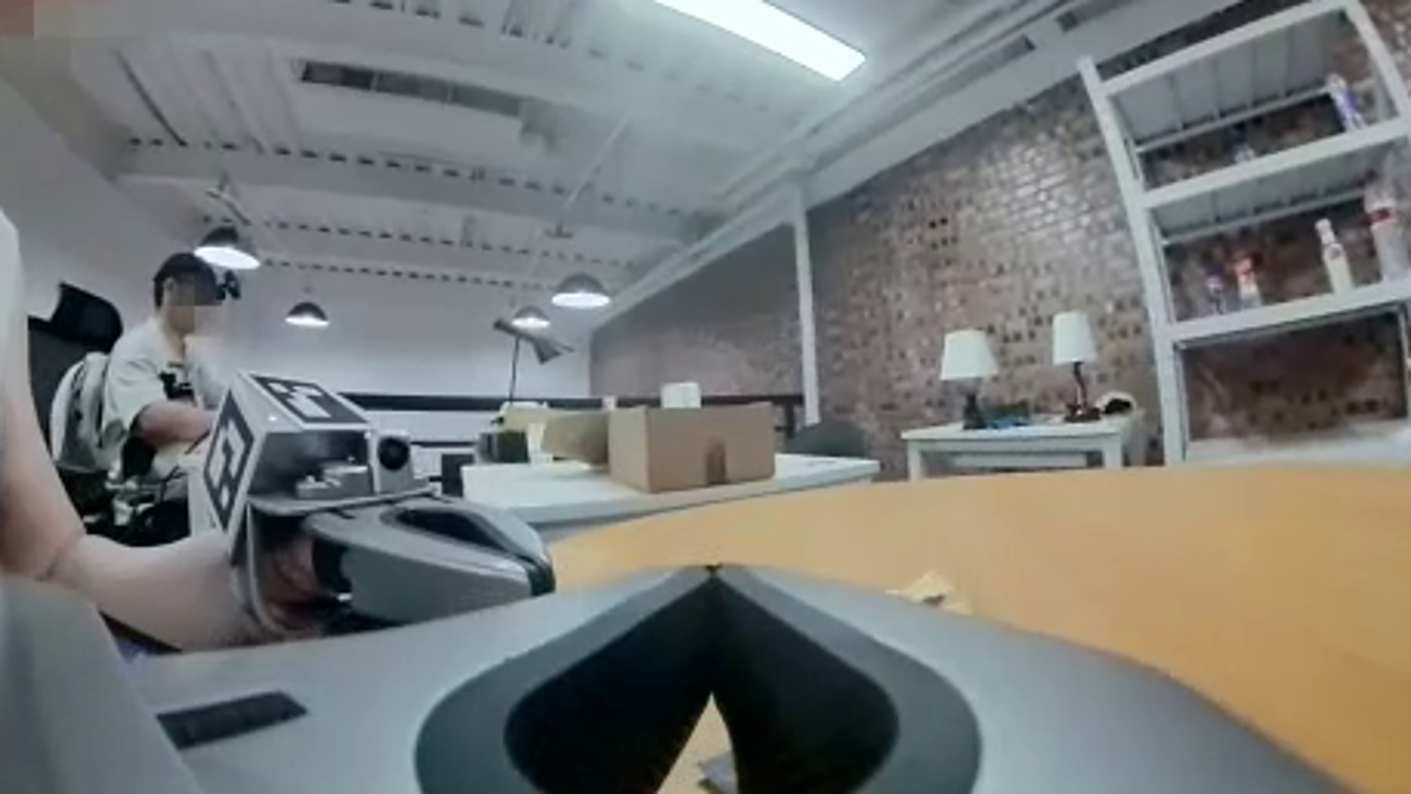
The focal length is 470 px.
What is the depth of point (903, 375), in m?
2.543
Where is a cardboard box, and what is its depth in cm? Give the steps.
Pixel: (659, 449)
Edge pixels: (690, 410), (692, 487)
Size in pixels = sqrt((692 - 690)^2 + (487 - 410)^2) = 77 px
True size ≈ 12.5 cm
Distance = focal length * true size / size in pixels = 470 * 12.5 / 77 = 76.3 cm
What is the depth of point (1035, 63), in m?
1.919
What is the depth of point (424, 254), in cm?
488.9
